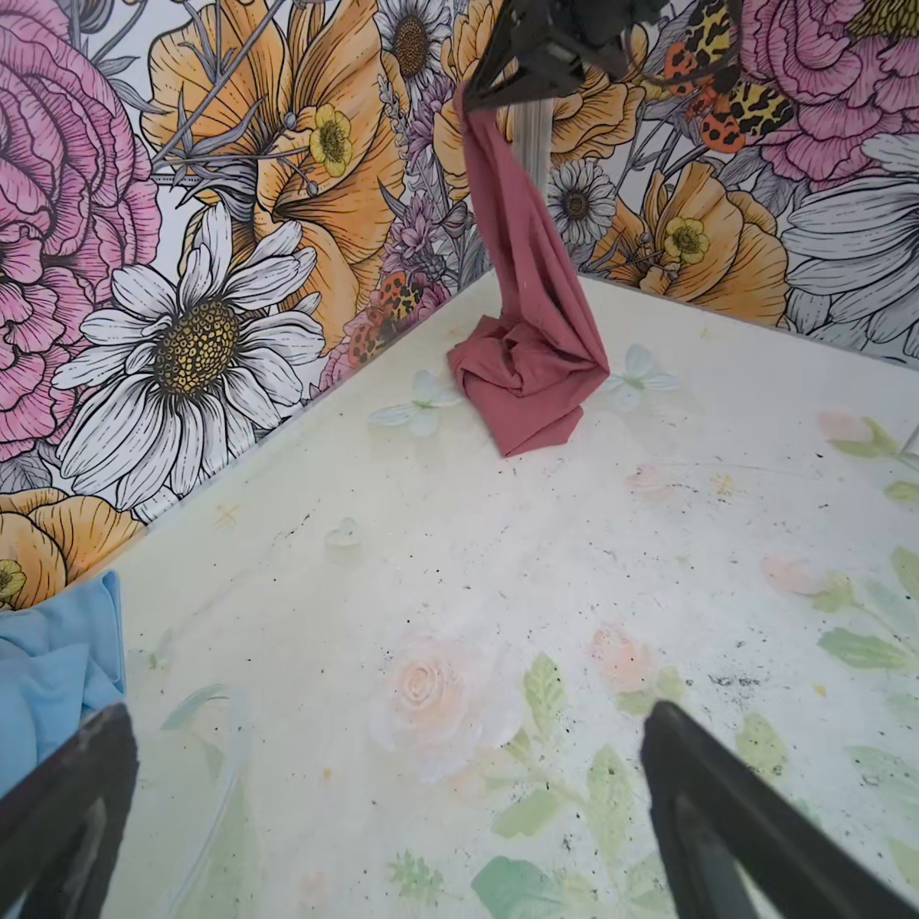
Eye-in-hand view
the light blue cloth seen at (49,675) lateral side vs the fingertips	Left.
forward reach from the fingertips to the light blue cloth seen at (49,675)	9.0 inches.
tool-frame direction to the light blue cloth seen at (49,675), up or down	Down.
